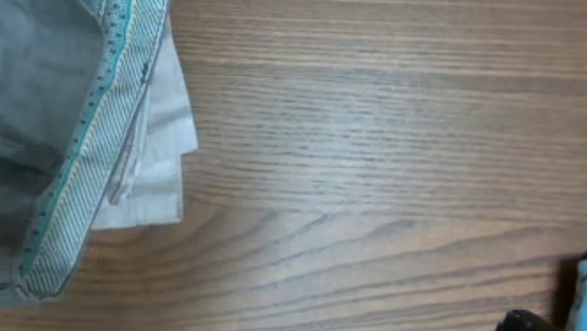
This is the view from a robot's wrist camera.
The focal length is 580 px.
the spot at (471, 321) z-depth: 37.4 centimetres
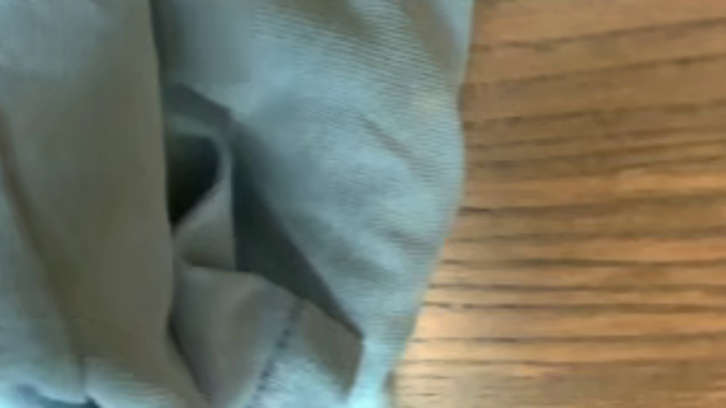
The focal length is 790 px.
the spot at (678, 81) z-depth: 16.2 centimetres
